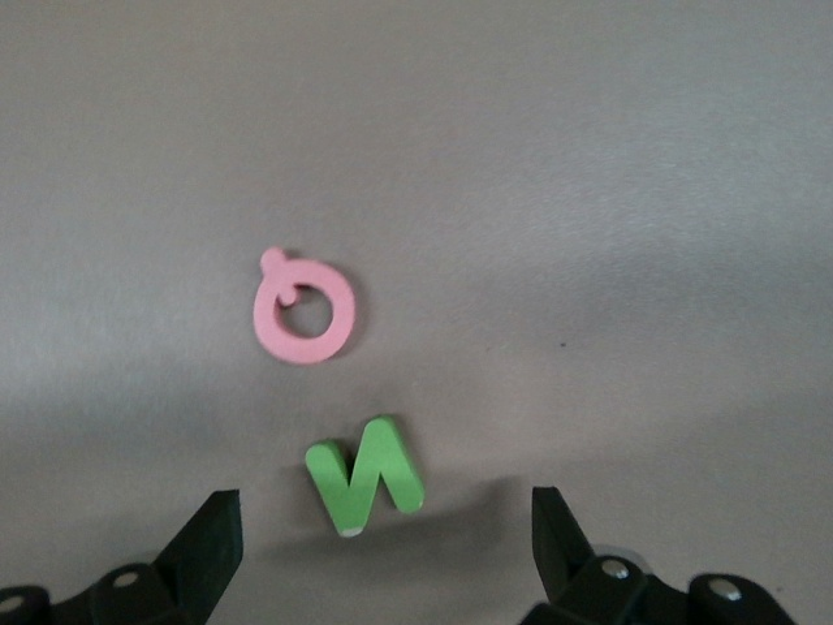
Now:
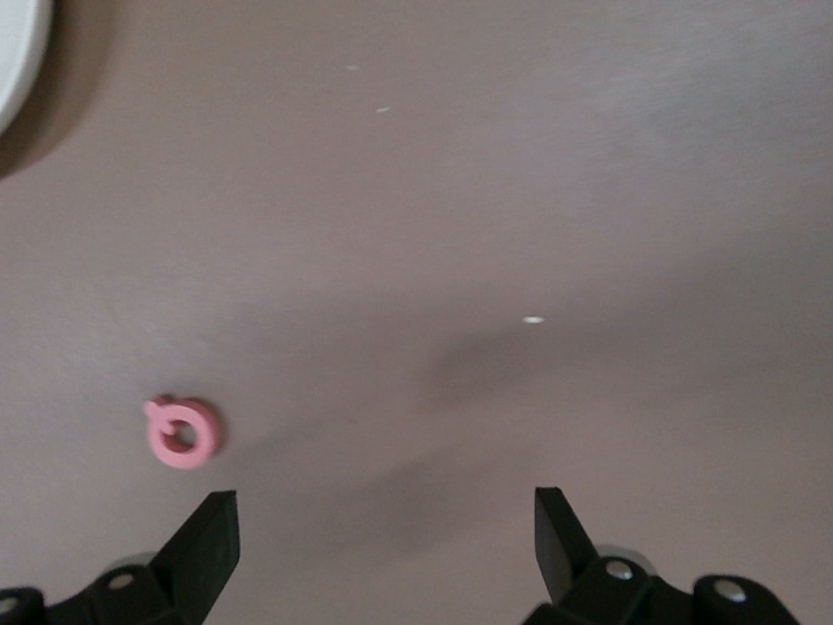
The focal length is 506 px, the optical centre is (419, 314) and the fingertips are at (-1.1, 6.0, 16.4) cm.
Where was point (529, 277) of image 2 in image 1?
out of view
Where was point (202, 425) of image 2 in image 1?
[341, 300]
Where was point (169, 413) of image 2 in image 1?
[298, 272]
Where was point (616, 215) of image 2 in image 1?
out of view
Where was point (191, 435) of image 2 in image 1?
[313, 317]
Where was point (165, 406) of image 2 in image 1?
[295, 261]
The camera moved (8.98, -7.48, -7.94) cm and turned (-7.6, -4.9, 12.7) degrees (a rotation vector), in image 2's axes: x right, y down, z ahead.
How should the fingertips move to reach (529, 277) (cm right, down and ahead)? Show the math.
Match in image 1: out of view, so can't triangulate
Depth by eye ~ 22.0 cm
Right of the camera = (x - centre x) * depth / focal length = (529 - 419) * 22.0 / 506 = 4.8 cm
Down from the camera = (y - centre y) * depth / focal length = (277 - 314) * 22.0 / 506 = -1.6 cm
From the fingertips = (right, down, depth) - fingertips = (4.8, -1.6, 22.0) - (-1.1, 6.0, 16.4) = (5.9, -7.6, 5.6) cm
Between the fingers? no
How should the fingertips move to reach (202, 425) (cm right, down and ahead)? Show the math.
Match in image 1: (341, 300)
Lens distortion: small
Corrected for the turn = (341, 300) rotated by (7.6, 4.9, -12.7) degrees = (375, 246)
Disparity in y = 246 - 425 = -179 px
Pixels from centre = 246 - 314 = -68 px
Depth = (focal length * move down - pixels from centre * move ahead) / disparity = (506 * (-7.48) - (-68) * (-7.94)) / (-179) = (-3784.88 - 539.92) / (-179) = -4324.8 / (-179) = 24.2 cm
Right of the camera = (x - centre x) * depth / focal length = (202 - 419) * 24.2 / 506 = -10.4 cm
Down from the camera = (y - centre y) * depth / focal length = (425 - 314) * 24.2 / 506 = 5.3 cm
From the fingertips = (right, down, depth) - fingertips = (-10.4, 5.3, 24.2) - (-1.1, 6.0, 16.4) = (-9.3, -0.7, 7.8) cm
Between the fingers? no
